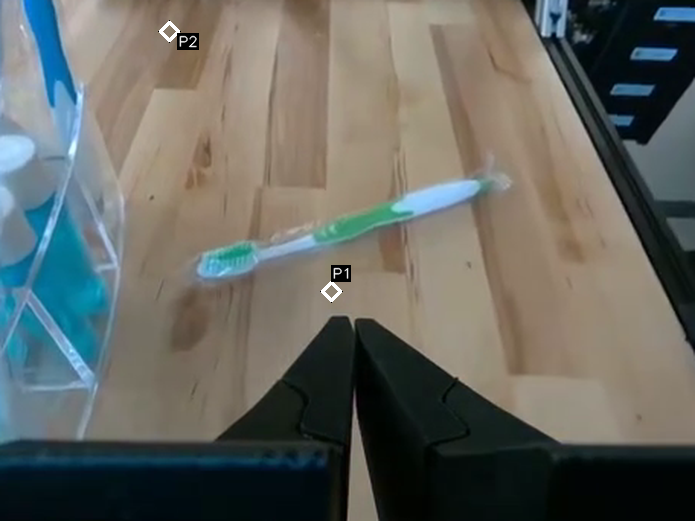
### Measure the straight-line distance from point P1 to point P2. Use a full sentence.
The actual distance between point P1 and point P2 is close to 12.0in.

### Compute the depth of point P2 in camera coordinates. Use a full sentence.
Seen from the camera, point P2 lies at a depth of 16.4in.

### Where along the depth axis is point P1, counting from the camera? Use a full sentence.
Along the camera's viewing axis, point P1 is 10.4in out.

